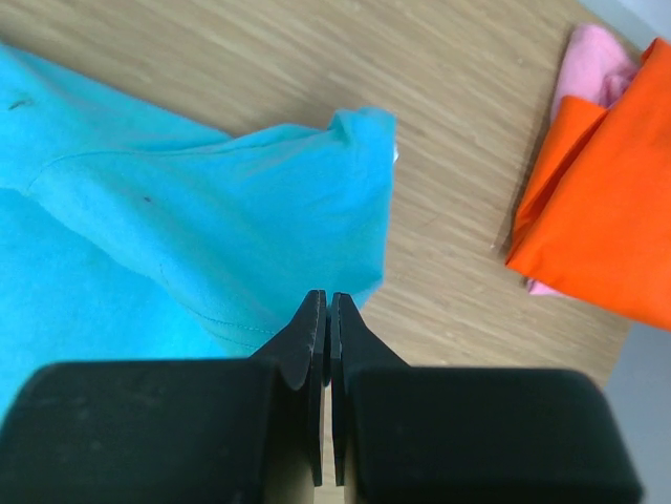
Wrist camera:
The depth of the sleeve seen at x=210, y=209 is 25.7 cm.
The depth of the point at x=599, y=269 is 31.5 cm.
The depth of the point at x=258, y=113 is 28.0 cm.
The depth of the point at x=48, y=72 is 23.7 cm.
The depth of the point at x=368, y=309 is 32.1 cm.
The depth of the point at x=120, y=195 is 23.3 cm.
